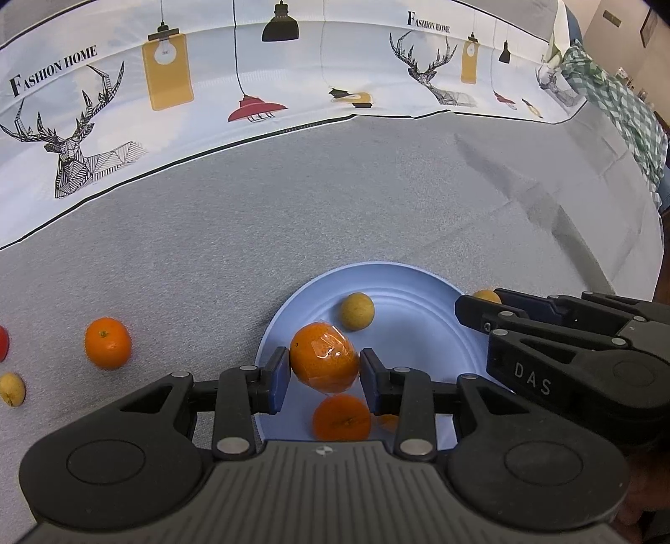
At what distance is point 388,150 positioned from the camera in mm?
365

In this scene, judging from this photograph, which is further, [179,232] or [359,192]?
[359,192]

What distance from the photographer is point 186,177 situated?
289 millimetres

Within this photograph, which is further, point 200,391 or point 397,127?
point 397,127

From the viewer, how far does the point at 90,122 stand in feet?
0.94

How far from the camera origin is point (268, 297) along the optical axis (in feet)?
0.81

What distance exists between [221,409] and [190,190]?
26.5cm

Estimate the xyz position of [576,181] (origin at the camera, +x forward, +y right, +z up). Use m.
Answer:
(0.483, 0.534, 0.209)

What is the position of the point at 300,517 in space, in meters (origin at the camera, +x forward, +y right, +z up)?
(0.042, -0.005, -0.040)

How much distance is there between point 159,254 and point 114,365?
0.10 metres

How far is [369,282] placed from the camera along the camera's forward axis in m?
0.25

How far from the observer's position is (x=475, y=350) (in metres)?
0.24

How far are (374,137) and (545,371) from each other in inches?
14.17

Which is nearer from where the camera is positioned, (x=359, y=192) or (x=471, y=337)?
(x=471, y=337)

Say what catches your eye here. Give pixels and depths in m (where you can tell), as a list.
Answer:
- light blue plate [414,334]: 0.247 m
- yellow-brown round fruit [356,311]: 0.229 m
- orange [341,417]: 0.181 m
- small yellow fruit [11,389]
- green checked cloth [619,104]
- red fruit [2,342]

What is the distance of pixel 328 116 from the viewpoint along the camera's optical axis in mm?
372

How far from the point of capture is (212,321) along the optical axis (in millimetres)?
228

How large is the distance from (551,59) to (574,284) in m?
0.92
